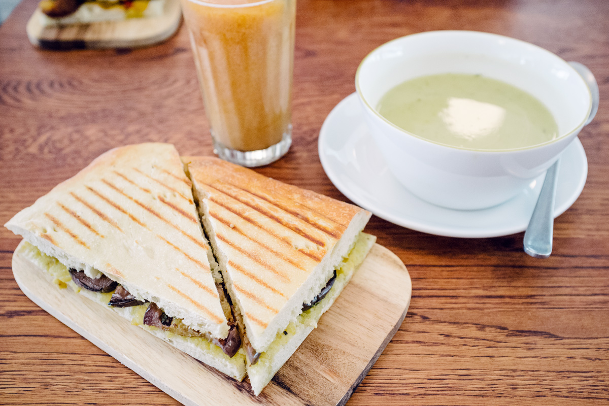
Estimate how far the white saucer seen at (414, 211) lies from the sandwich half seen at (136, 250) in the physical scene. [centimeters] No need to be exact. Around 15 cm
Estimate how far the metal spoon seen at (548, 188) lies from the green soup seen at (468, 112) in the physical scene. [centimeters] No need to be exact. Around 6 cm
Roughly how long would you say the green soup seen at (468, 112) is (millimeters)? Around 106 mm
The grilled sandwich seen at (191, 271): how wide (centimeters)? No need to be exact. Around 10 cm
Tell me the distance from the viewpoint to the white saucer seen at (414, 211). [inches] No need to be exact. Around 13 in
